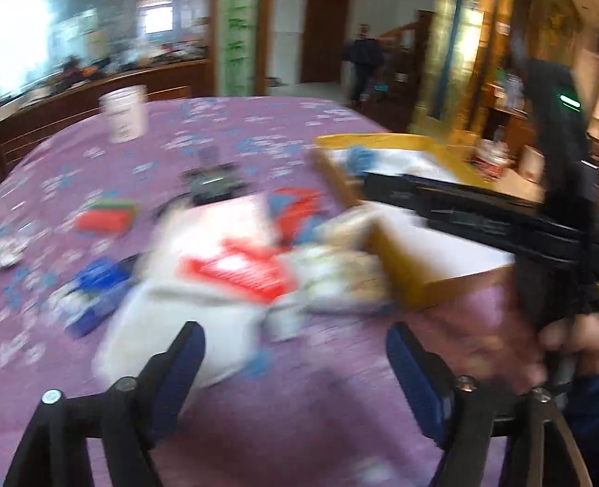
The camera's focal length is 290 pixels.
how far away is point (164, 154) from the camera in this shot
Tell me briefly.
Depth: 44.9 cm.
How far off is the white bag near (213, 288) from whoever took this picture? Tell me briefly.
17.8 cm from the camera.
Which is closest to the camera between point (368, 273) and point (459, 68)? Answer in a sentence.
Pretty sure it's point (368, 273).
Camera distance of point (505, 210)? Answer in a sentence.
I'd say 9.9 cm.
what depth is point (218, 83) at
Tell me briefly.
About 115.0 cm from the camera.
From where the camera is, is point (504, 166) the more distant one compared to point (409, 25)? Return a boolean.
False
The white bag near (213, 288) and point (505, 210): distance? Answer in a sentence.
I get 16.9 cm.
